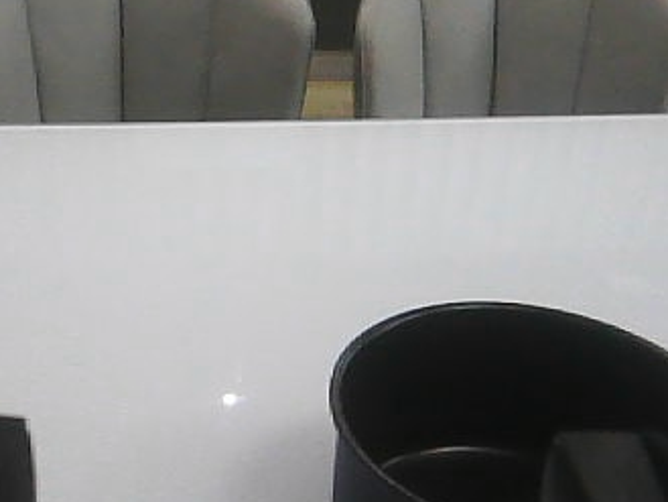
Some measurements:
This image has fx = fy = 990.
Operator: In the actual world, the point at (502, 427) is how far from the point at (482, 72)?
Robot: About 100 centimeters
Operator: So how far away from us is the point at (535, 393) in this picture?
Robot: About 49 centimeters
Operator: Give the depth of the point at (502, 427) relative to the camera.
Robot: About 51 centimeters
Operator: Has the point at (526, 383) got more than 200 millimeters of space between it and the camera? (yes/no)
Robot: Yes
